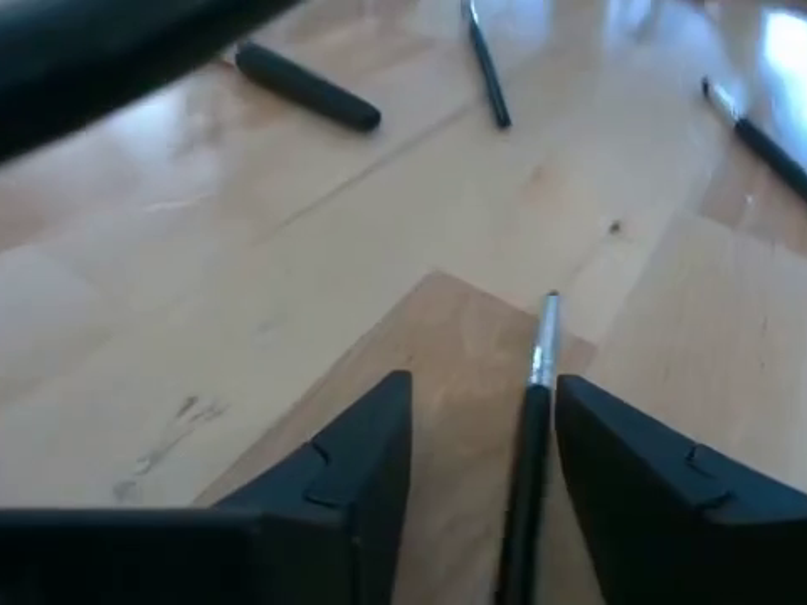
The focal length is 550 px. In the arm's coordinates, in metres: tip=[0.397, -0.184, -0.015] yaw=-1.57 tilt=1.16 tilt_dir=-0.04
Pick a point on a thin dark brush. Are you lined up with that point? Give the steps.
Thin dark brush: pixel (532, 441)
Spot straight below the gripper: (489, 403)
Offset right in the image ≈ 0.007 m
Offset up in the image ≈ -0.008 m
Image right, in the arm's axes = (cos(yaw), sin(yaw)) = (cos(-1.57), sin(-1.57)) = (0.001, -1.000)
Image up, in the arm's axes = (-sin(yaw), cos(yaw)) = (1.000, 0.001)
Move = offset right × image right + offset up × image up = 0.007 × (0.001, -1.000) + (-0.008) × (1.000, 0.001) = (-0.008, -0.007) m
Target = tip + move = (0.397, -0.184) + (-0.008, -0.007) = (0.389, -0.191) m
Length of the move = √((-0.008)² + (-0.007)²) = 0.011 m
Lined up (within 0.02 m)? 0.011 < 0.02, so yes
